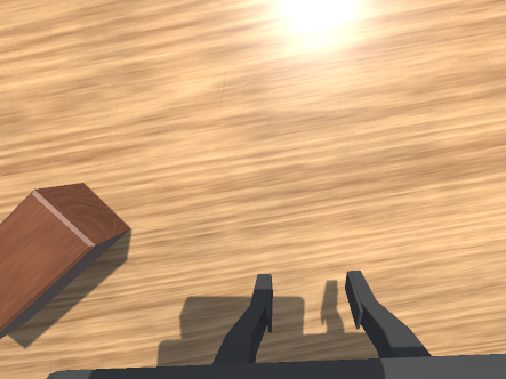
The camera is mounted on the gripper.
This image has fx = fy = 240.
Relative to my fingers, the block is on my left.
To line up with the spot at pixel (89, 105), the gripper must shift left.
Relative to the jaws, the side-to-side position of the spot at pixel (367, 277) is 4.0 cm right.
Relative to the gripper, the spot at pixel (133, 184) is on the left.
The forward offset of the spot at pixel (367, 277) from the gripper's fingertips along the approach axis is 2.2 cm.
